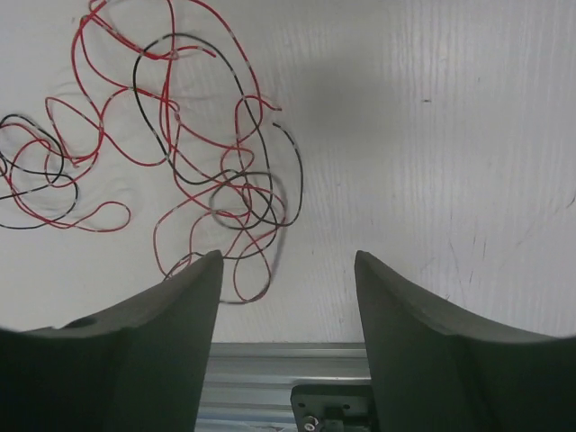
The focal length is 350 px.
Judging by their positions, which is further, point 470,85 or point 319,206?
point 319,206

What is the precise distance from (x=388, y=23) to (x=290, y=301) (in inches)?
7.75

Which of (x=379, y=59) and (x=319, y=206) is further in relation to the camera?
(x=319, y=206)

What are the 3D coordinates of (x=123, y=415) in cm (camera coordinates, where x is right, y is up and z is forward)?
(-3.3, -3.9, 6.9)

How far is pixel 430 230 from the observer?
8.99 inches

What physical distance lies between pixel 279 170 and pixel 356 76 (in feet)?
0.238

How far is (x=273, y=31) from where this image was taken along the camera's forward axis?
192mm

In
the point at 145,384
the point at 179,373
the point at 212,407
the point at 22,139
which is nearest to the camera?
the point at 145,384

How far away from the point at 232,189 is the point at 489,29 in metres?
0.171

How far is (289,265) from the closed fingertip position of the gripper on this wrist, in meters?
0.111

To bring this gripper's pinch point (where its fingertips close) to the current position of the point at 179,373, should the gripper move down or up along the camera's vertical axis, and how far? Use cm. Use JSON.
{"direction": "down", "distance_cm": 2.4}

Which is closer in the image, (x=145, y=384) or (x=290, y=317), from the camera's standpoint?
(x=145, y=384)

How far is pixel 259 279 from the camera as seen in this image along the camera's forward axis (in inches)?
10.62

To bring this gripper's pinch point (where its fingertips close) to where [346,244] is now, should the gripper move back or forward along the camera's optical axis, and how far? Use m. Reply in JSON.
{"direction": "forward", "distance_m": 0.094}

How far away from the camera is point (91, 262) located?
0.960ft

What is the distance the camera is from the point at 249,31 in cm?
19.4

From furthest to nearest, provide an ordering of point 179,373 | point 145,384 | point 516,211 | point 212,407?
point 212,407, point 516,211, point 179,373, point 145,384

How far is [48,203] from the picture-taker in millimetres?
272

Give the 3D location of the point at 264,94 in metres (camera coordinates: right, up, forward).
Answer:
(-0.015, 0.075, 0.208)

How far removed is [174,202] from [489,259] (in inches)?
8.63

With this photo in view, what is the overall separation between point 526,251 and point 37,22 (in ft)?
1.104

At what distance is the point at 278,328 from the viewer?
29.0 centimetres

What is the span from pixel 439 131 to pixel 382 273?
0.123 metres

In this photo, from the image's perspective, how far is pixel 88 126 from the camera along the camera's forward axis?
0.237 meters

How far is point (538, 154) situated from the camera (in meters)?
0.197

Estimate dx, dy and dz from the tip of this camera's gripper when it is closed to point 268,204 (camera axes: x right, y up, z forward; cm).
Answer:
(-1.3, 2.8, 9.0)

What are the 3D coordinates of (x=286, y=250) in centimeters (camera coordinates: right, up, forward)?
(-0.2, -2.1, 25.4)
